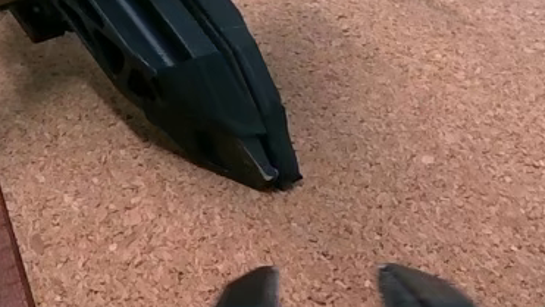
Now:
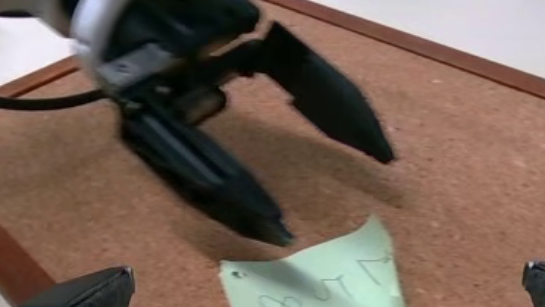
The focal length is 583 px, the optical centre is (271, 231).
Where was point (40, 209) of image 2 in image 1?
[55, 108]
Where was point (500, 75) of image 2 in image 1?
out of view
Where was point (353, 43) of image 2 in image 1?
out of view
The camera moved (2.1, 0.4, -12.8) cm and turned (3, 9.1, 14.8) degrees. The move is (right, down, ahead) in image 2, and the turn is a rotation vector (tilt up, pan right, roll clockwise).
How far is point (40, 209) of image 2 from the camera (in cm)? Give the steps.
In image 1: (55, 108)
Lens distortion: small
With the camera's turn undone = (55, 108) rotated by (-3, -9.1, -14.8) degrees = (-78, 207)
Parallax in x = -78 - 40 = -118 px
Pixels from centre = -78 - 271 = -349 px
Depth = (focal length * move right - pixels from centre * move ahead) / parallax = (583 * 2.1 - (-349) * (-12.8)) / (-118) = (1224.3 - 4467.2) / (-118) = -3242.9 / (-118) = 27.5 cm
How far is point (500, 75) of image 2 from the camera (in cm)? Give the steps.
In image 1: out of view, so can't triangulate
Depth: about 33.9 cm
